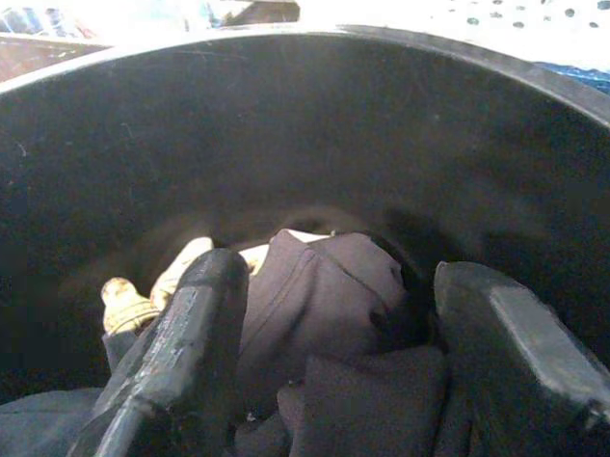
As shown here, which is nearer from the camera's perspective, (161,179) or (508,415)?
(508,415)

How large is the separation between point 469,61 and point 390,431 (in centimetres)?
12.5

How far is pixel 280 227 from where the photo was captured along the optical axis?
0.893 feet

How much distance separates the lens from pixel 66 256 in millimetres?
236

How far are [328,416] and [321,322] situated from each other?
0.285ft

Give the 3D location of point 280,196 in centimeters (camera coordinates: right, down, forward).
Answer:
(-1.6, -2.1, 25.5)

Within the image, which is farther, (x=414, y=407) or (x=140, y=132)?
(x=140, y=132)

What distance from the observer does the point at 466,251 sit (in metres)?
0.203

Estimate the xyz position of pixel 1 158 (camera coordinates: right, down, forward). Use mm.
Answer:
(-152, -35, 196)

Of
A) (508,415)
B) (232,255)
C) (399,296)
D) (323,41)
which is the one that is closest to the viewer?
(508,415)

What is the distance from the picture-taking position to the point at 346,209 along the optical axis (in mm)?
252

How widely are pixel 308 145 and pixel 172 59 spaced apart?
3.24 inches

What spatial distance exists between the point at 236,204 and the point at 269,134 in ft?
0.197

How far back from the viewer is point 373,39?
0.155 metres

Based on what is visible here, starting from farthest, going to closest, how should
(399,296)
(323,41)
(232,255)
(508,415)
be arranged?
(399,296), (323,41), (232,255), (508,415)

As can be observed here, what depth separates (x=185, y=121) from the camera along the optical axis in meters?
0.218

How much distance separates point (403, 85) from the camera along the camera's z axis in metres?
0.163

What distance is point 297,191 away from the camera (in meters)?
0.251

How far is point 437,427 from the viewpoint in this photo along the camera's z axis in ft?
0.398

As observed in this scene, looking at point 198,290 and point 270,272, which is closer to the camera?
point 198,290

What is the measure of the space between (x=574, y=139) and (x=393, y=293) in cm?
12.0

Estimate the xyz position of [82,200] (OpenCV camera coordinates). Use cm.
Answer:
(-13.0, -1.7, 22.8)

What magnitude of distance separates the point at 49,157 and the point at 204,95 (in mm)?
89
